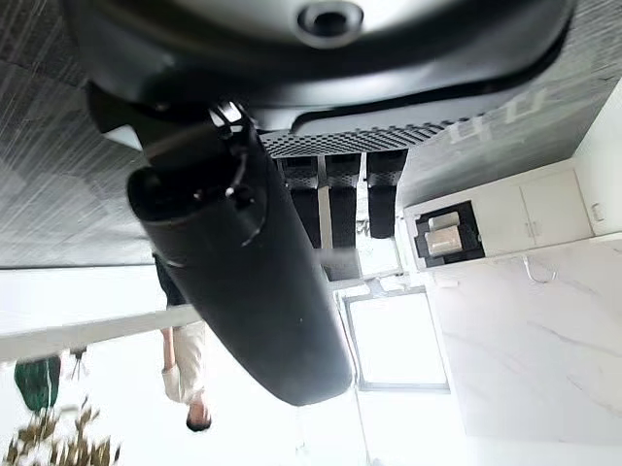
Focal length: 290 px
From the viewpoint of this photo, the spot at pixel (468,84) is 7.4 cm away.
The spot at pixel (372,90) sits 7.1 cm from the camera.
The spot at pixel (333,60) appears at a camera distance of 6.9 cm.
The spot at pixel (146,144) lies at roughly 7.3 cm from the camera.
The spot at pixel (159,248) is at a depth of 11.1 cm.
The 3D distance between the spot at pixel (468,84) and the spot at pixel (159,248) comes to 11.2 cm.
